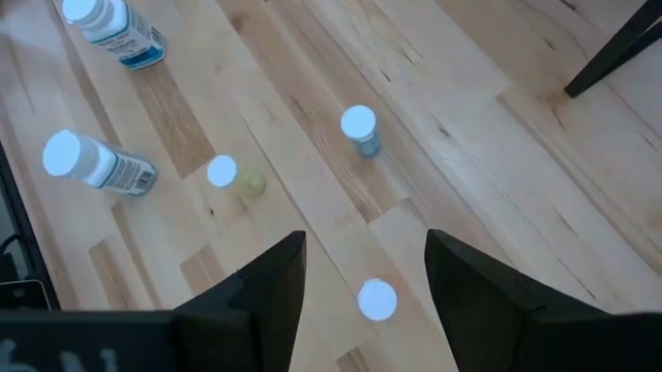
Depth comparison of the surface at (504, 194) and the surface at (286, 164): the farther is the surface at (286, 164).
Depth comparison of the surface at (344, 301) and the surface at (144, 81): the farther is the surface at (144, 81).
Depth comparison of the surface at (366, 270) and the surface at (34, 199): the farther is the surface at (34, 199).
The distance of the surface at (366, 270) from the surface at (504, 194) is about 13.2 cm.
